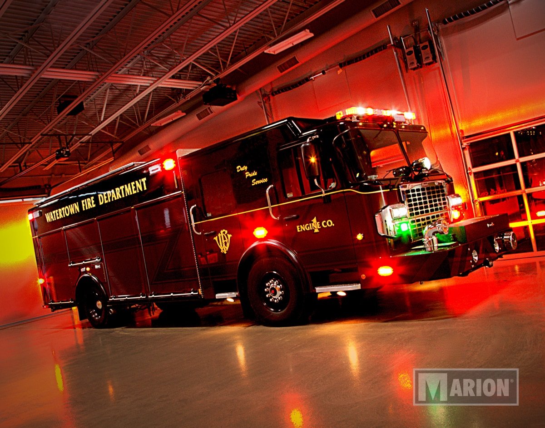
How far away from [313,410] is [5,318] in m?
16.0

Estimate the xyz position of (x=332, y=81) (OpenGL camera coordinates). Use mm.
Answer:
(1450, 3230, -12656)

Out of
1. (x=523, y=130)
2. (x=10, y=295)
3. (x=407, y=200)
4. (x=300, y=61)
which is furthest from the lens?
(x=10, y=295)

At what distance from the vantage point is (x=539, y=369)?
157 inches

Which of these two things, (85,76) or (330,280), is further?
(85,76)

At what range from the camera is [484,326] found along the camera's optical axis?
18.0 feet

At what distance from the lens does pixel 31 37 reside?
10.5 metres

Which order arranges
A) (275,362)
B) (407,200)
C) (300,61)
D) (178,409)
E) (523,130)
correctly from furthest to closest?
(300,61), (523,130), (407,200), (275,362), (178,409)

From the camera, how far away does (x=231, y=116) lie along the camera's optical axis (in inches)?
604

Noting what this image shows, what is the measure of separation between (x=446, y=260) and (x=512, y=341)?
1.41 metres

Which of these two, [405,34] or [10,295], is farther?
[10,295]

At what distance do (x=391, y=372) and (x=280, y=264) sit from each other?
2.92 m

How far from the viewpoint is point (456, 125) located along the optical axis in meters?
10.7

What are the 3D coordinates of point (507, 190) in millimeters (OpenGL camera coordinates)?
(4853, 488, -10766)

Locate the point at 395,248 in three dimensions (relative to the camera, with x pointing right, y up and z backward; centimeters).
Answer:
(149, -42, -634)

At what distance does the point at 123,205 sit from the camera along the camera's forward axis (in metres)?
9.50

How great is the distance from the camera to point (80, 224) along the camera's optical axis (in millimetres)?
10633

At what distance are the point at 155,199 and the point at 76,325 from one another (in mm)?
5655

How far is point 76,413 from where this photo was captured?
4.98 meters

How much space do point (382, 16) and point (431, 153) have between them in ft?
9.84

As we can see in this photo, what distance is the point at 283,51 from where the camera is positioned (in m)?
13.1

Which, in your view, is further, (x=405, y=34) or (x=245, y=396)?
(x=405, y=34)

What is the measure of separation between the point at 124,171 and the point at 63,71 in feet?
11.5
